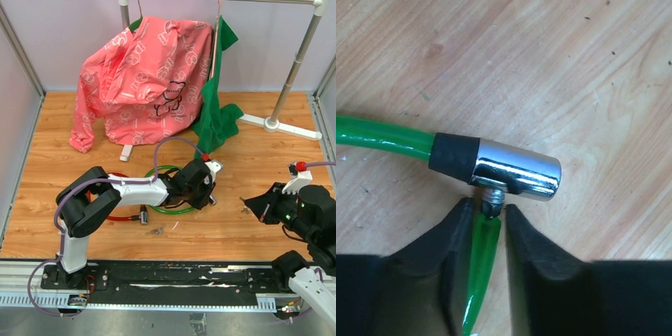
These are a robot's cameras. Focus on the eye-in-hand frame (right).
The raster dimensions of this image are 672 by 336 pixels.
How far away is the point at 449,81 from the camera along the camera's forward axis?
0.461ft

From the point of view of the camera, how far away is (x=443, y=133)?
130 mm

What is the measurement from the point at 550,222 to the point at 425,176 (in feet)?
0.229

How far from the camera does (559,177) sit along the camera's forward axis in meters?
0.135

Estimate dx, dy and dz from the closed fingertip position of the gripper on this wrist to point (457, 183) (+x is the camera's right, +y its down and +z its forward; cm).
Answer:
(-1.5, -1.3, -0.1)

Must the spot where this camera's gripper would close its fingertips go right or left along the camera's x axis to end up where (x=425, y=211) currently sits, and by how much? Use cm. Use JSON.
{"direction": "left", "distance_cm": 3.1}

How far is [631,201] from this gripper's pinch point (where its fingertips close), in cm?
8.2

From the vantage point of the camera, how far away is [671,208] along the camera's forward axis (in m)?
0.179

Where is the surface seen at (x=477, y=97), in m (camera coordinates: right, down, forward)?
(-0.013, -0.034, 0.145)

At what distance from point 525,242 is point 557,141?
0.076 metres

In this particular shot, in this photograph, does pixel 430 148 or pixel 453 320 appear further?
pixel 430 148

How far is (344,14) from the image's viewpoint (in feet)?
0.415

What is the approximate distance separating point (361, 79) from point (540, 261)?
0.363ft

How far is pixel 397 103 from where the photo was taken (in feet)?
0.448

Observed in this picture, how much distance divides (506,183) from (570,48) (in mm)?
76

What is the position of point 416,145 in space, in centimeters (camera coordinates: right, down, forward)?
(-3.8, -0.9, 12.8)

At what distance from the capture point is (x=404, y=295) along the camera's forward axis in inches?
1.84

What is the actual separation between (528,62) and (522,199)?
0.068 meters

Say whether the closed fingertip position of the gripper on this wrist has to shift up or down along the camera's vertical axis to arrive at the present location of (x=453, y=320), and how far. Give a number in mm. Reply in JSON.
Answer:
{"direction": "down", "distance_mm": 31}

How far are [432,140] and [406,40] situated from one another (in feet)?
0.156

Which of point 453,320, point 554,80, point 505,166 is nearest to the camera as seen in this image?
point 453,320

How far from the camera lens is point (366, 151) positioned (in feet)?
0.447

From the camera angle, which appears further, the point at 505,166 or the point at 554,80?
the point at 554,80

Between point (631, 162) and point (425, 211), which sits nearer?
point (425, 211)

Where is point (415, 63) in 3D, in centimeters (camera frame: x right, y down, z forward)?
(-4.0, -4.7, 13.6)

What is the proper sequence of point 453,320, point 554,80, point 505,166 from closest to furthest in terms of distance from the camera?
point 453,320
point 505,166
point 554,80

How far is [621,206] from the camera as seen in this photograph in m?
0.171
